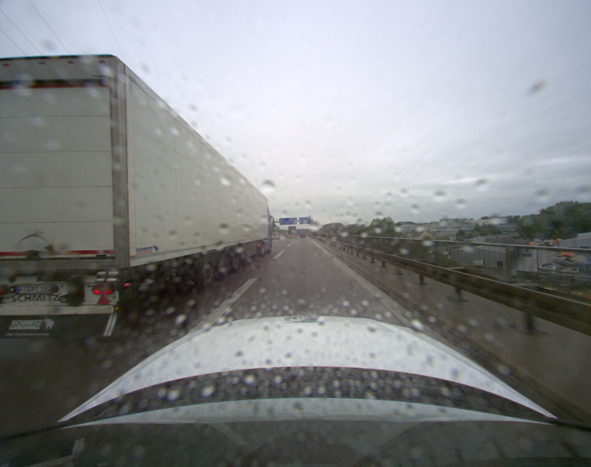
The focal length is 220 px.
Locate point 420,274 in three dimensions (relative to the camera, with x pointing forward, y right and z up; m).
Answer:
(5.71, 3.12, -1.08)

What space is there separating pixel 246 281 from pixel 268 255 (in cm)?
800

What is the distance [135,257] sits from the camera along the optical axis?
3199mm

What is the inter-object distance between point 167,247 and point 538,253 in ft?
21.2

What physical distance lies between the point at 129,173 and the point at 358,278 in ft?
19.7

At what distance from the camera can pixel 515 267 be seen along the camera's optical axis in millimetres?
4083

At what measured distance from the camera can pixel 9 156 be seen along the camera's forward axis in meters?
1.94

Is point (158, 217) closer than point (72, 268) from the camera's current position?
No

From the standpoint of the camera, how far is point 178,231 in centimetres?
437

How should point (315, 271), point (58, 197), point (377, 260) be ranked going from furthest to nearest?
point (377, 260) > point (315, 271) > point (58, 197)

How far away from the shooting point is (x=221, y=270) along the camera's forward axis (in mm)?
6966

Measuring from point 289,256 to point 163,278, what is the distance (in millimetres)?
9686

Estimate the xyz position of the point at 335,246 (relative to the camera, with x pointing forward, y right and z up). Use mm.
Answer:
(19470, 3152, -1222)

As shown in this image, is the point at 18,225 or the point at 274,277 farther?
the point at 274,277

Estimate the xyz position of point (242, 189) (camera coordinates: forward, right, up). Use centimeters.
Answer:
(947, -243, 179)

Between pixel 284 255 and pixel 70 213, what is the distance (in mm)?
11984

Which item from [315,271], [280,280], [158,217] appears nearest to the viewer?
[158,217]

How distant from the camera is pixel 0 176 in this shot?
1.93 m

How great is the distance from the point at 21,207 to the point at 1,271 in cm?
58

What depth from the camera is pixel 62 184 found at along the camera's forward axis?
2.27 meters

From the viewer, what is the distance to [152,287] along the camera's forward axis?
329 centimetres

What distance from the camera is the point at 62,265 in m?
2.30

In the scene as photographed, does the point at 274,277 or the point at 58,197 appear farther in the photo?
the point at 274,277
